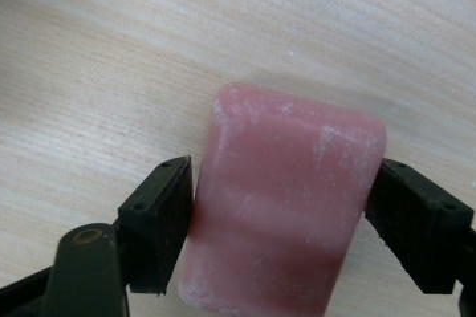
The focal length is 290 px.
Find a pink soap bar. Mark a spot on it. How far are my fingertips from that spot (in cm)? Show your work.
Where the fingertips would meet: pixel (278, 174), depth ≈ 11.2 cm
Pink soap bar: pixel (296, 147), depth ≈ 7.1 cm
Forward = object depth - fingertip depth = 7.1 - 11.2 = -4.1 cm
Right of the fingertips ≈ 0.1 cm
Down from the fingertips ≈ -0.9 cm
Total distance = √(forward² + right² + down²) = √((-4.1)² + 0.1² + (-0.9)²) = 4.2 cm
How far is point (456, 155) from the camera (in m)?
0.112
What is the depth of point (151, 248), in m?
0.065
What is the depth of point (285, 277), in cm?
8.0
